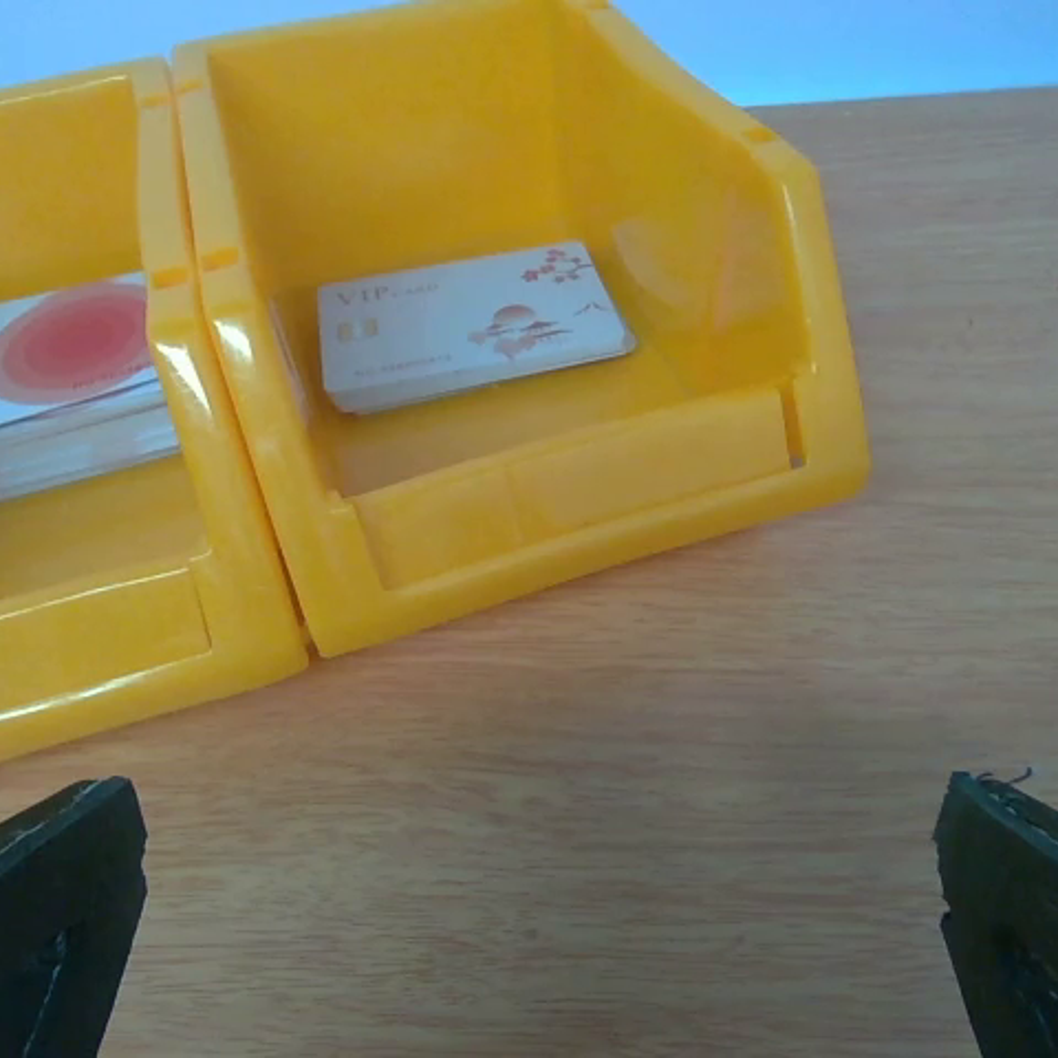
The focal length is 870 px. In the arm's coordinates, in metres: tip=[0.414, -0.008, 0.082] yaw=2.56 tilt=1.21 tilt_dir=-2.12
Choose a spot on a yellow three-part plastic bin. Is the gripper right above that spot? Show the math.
Yellow three-part plastic bin: at (300, 155)
Going straight down, the gripper lands at: (566, 1004)
Error right in the image ≈ -0.073 m
Error up in the image ≈ 0.214 m
Image right, in the arm's axes = (cos(yaw), sin(yaw)) = (cos(2.56), sin(2.56)) = (-0.836, 0.549)
Image up, in the arm's axes = (-sin(yaw), cos(yaw)) = (-0.549, -0.836)
Move = error right × image right + error up × image up = -0.073 × (-0.836, 0.549) + 0.214 × (-0.549, -0.836) = (-0.056, -0.219) m
Target = tip + move = (0.414, -0.008) + (-0.056, -0.219) = (0.358, -0.227) m
Length of the move = √((-0.056)² + (-0.219)²) = 0.226 m
Lined up (within 0.02 m)? 0.226 ≥ 0.02, so no
